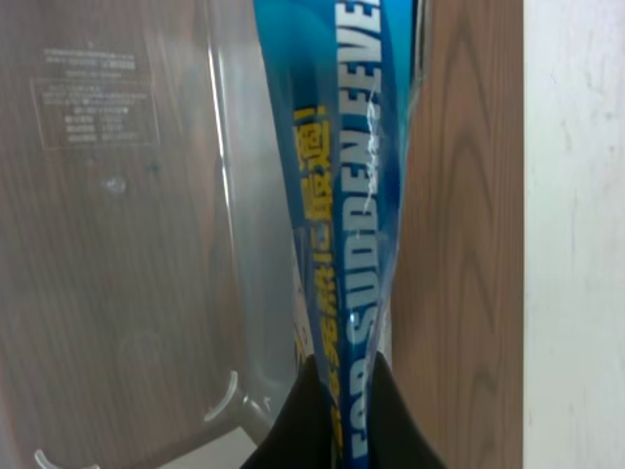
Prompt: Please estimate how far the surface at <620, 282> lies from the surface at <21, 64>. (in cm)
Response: 46.9 cm.

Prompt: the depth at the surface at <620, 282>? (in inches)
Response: 14.8 in.

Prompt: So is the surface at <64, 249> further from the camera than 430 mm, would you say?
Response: No.

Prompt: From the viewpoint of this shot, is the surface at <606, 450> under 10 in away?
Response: No.

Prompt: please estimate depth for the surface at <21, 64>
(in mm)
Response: 186 mm.

